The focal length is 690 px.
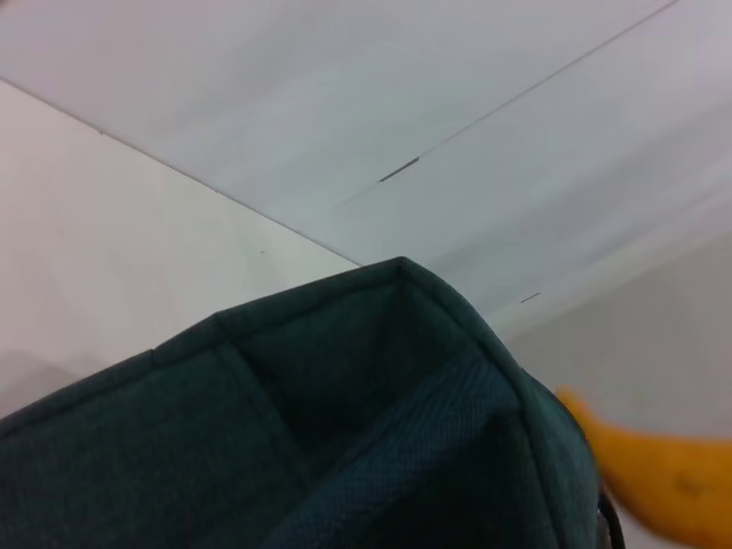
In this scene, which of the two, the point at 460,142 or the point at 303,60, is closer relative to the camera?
the point at 303,60

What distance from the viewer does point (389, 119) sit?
0.572m

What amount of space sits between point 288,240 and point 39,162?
307mm

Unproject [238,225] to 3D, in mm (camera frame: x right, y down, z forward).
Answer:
(-102, -44, 594)

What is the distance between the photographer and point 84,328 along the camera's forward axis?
358 millimetres

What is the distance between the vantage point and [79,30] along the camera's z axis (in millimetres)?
384

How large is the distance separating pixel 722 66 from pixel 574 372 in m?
0.995

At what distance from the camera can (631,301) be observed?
1.567 metres

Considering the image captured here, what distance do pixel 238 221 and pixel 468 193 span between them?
0.284 m

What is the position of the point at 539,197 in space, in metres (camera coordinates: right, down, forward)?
(0.221, -0.098, 0.854)

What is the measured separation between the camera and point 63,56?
0.398m

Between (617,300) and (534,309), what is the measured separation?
260 mm

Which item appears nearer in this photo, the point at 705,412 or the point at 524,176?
the point at 524,176

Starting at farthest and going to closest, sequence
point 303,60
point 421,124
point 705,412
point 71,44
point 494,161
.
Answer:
point 705,412, point 494,161, point 421,124, point 303,60, point 71,44

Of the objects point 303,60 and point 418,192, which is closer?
point 303,60

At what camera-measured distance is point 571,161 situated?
78.9 centimetres

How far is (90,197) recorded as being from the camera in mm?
422

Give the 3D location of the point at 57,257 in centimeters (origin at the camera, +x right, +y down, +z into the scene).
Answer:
(-15.7, -1.0, 36.7)

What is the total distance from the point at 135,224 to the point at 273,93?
133mm

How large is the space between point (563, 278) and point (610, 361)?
15.77 inches

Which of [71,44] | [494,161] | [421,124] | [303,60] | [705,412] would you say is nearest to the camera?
[71,44]

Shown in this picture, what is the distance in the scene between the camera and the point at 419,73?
0.528 metres

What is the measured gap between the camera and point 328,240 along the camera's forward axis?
748 mm
